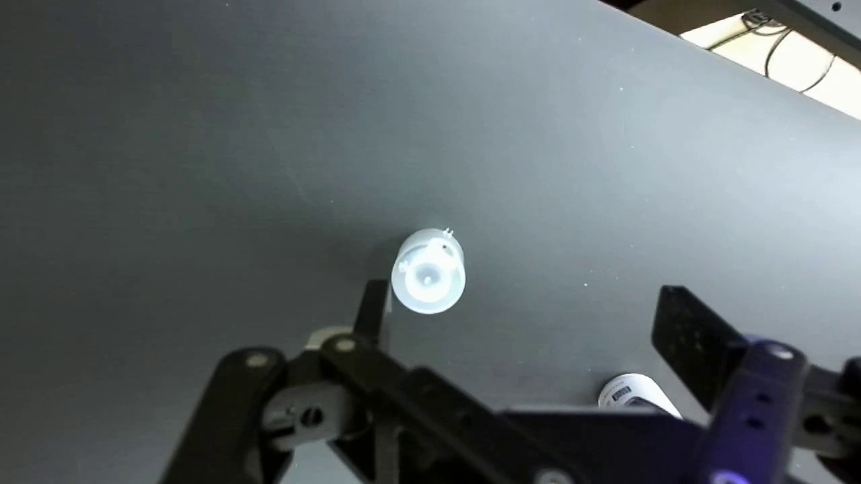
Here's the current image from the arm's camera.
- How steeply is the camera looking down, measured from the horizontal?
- approximately 75 deg
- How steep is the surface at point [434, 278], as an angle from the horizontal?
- approximately 3 deg
